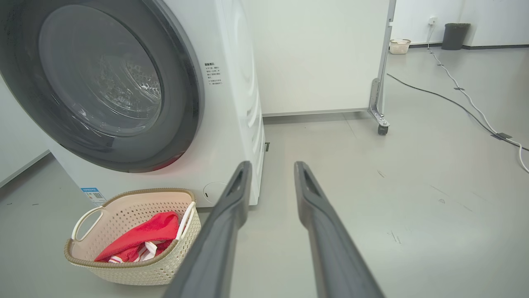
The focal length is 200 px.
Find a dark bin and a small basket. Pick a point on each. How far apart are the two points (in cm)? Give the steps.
Dark bin: pixel (456, 30), depth ≈ 191.5 cm
Small basket: pixel (133, 207), depth ≈ 59.0 cm
Gap across the image ≈ 269.2 cm
Depth gap = 191.5 − 59.0 = 132.5 cm
Total distance = √(gap across the image² + depth gap²) = √(269.2² + 132.5²) = 300.0 cm
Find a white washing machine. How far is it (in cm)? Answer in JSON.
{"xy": [127, 70], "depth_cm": 44.6}
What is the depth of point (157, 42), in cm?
36.0
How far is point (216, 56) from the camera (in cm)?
38.7
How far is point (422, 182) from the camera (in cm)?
63.5
